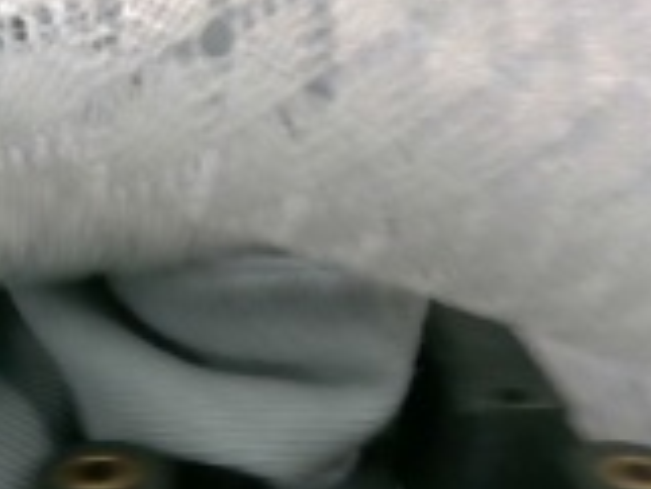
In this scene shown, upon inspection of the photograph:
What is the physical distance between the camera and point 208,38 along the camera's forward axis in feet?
0.242

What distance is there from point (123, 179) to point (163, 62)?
1.0 cm

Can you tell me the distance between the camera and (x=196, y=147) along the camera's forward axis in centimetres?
7.3

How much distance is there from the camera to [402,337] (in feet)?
0.268

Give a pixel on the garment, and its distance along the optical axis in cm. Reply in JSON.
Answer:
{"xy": [240, 373], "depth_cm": 8.1}

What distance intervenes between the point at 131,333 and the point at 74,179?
0.69 inches

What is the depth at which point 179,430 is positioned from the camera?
7.7 cm

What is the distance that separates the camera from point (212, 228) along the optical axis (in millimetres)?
76

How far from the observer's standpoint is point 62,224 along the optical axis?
0.072 meters

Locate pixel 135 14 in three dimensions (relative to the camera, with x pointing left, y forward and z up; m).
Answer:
(0.016, 0.072, 0.019)

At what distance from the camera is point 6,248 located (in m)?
0.072

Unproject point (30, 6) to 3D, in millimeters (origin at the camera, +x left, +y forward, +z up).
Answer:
(24, 71, 19)

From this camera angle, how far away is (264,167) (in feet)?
0.248

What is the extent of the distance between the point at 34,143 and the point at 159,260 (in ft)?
0.050
